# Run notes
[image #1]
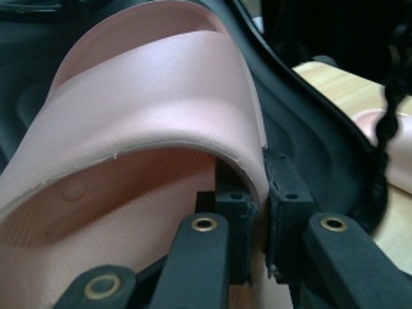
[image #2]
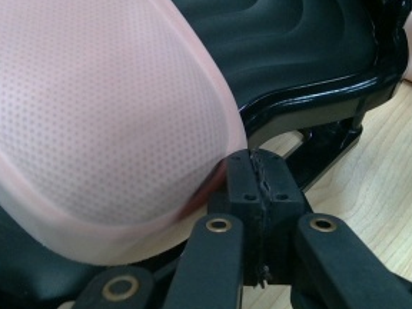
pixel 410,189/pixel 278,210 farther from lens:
pixel 410,189
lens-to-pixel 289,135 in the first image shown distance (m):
0.236
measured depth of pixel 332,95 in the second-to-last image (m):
0.506
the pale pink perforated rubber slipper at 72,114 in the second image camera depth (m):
0.092
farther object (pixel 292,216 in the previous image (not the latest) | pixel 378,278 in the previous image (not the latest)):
pixel 292,216 in the previous image (not the latest)
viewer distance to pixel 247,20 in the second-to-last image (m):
0.269
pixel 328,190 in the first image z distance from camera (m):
0.213
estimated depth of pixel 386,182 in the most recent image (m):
0.243
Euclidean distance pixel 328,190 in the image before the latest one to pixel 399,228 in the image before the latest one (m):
0.146
